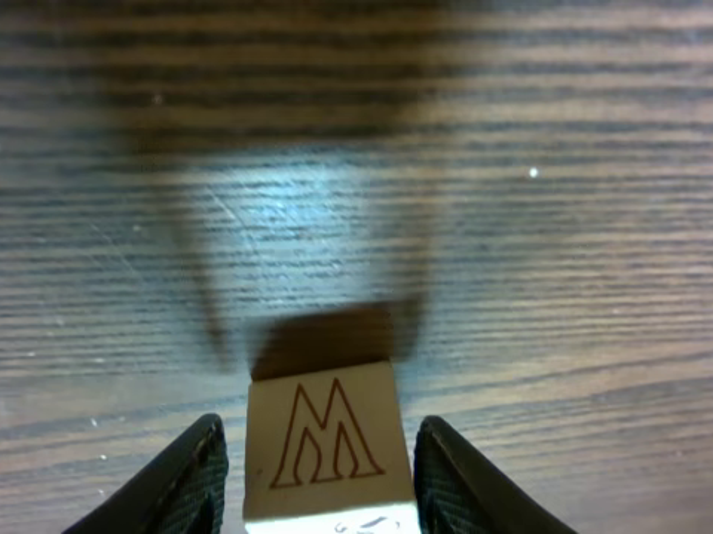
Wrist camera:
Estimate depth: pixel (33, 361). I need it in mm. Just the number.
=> 90
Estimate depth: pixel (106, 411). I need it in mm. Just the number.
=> 105
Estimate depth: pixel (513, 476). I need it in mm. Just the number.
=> 155
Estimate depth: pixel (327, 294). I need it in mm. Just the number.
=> 86
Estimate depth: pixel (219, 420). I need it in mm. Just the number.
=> 90
